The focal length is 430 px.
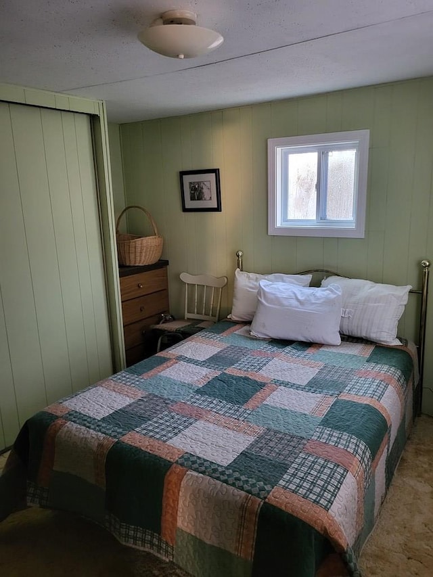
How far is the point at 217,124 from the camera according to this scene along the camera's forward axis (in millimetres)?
3328

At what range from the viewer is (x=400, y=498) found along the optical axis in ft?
7.06

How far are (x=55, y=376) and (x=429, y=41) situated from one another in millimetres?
2792

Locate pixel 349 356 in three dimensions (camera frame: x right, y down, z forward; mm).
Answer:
(782, 398, 2514)

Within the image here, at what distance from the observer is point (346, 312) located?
8.96ft

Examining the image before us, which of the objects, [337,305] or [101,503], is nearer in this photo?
[101,503]

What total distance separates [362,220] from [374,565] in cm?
197

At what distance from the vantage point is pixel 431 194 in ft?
8.64

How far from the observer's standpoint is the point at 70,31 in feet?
5.32

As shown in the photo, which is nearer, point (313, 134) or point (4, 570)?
point (4, 570)

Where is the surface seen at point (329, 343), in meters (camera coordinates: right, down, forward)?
(0.70, 0.34, 2.66)

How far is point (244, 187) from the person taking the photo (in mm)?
3316

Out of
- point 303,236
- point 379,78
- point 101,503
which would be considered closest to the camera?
point 101,503

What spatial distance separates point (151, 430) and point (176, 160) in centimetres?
244

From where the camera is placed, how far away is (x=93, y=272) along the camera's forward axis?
3.04 meters

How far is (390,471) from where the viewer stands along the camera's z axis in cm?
211

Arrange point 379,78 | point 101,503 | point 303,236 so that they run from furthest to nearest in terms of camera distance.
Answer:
point 303,236, point 379,78, point 101,503

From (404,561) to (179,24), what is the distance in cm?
230

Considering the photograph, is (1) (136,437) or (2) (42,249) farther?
(2) (42,249)

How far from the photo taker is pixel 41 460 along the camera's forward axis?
1.91 m

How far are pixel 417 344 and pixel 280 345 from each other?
94cm

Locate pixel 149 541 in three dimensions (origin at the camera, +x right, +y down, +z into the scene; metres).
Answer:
(-0.24, 0.93, 1.57)

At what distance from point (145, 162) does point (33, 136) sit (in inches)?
49.8
